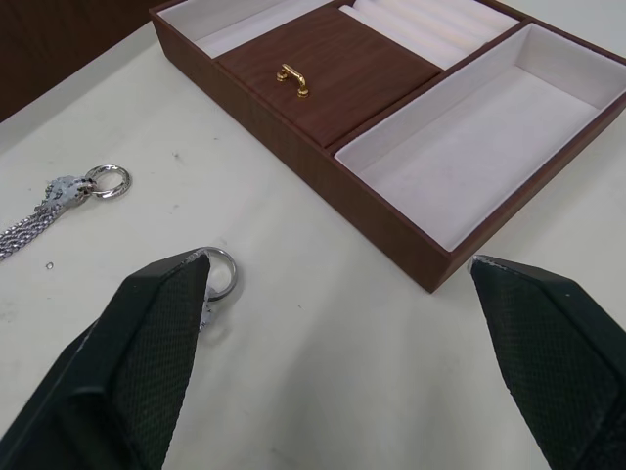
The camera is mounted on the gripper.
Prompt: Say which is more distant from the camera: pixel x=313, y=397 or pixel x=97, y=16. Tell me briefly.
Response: Of pixel x=313, y=397 and pixel x=97, y=16, the more distant from the viewpoint is pixel x=97, y=16.

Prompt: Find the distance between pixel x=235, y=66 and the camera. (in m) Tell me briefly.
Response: Pixel x=235, y=66 is at a depth of 0.183 m.

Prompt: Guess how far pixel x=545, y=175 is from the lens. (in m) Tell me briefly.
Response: The distance between the lens and pixel x=545, y=175 is 0.150 m.

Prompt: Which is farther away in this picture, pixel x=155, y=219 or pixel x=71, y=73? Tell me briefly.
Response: Of pixel x=155, y=219 and pixel x=71, y=73, the camera is farther from pixel x=71, y=73.

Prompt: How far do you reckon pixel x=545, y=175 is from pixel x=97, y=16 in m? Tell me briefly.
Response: Measured point to point, pixel x=545, y=175 and pixel x=97, y=16 are 0.255 m apart.

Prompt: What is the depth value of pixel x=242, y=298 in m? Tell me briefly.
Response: The estimated depth of pixel x=242, y=298 from the camera is 0.150 m.

